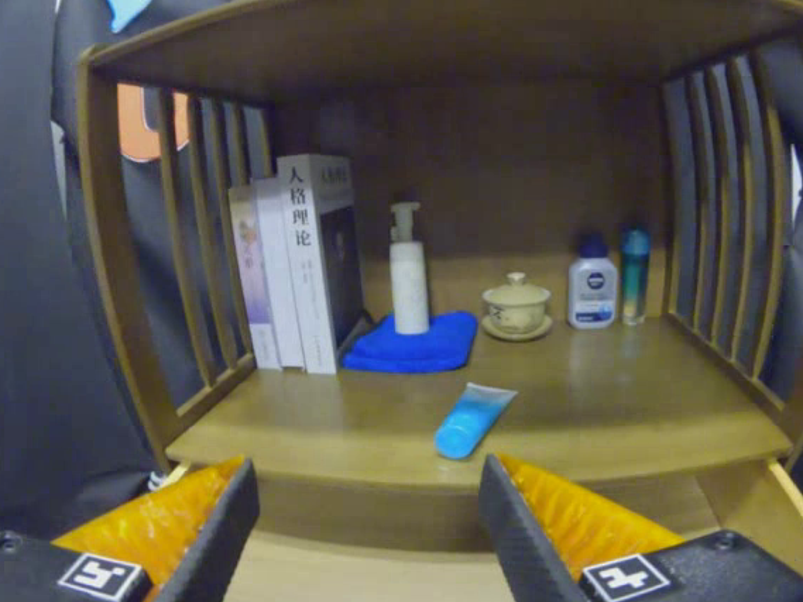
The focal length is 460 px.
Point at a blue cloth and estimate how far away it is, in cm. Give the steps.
Location: (400, 354)
Opposite edges: (352, 348), (472, 340)
Apparent size = √((472 - 352)² + (348 - 340)²) = 120 px
Real size ≈ 13.4 cm
Distance from the camera = focal length × real size / apparent size = 460 × 13.4 / 120 = 51.4 cm
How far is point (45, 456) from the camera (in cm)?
87.2
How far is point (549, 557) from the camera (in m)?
0.08
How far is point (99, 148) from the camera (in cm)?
29.2
